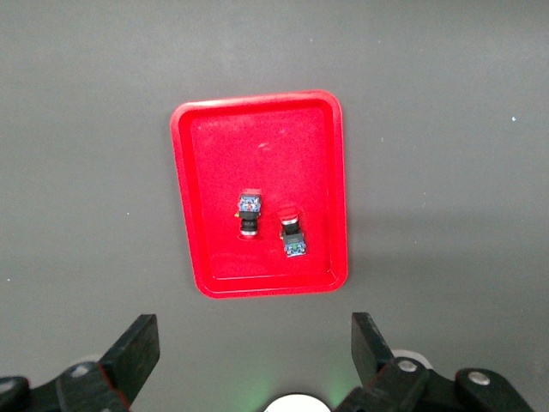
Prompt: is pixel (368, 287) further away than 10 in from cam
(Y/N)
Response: Y.

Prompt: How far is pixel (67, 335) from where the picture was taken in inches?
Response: Approximately 25.5 in.

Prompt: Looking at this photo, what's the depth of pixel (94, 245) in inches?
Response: Approximately 23.5 in.

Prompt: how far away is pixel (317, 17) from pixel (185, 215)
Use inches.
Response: Approximately 14.6 in.

